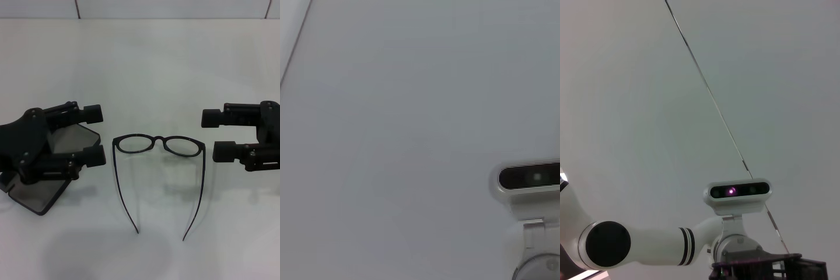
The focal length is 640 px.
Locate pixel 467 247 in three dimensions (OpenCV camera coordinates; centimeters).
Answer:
(6.1, 13.9, 83.4)

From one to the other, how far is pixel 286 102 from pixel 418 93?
0.605ft

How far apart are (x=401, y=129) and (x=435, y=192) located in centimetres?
9.6

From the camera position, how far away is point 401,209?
2.798ft

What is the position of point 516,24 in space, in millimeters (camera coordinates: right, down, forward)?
(127, -152, 831)

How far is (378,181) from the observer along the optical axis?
0.859 meters

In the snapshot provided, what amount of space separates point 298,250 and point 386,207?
5.30 inches

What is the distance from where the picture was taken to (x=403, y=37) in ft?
2.829

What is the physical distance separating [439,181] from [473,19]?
0.220 meters

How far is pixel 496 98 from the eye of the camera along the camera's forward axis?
0.831 meters

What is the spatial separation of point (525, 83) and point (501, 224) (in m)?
0.186

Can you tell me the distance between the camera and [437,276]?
0.841 metres

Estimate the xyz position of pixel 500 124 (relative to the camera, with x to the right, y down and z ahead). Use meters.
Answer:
(0.105, -0.021, 0.830)

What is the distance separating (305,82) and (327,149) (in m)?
0.098

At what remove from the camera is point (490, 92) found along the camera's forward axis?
2.731 feet

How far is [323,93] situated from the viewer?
880 mm

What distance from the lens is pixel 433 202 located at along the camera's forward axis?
84.5 centimetres

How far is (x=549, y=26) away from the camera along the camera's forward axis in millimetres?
822
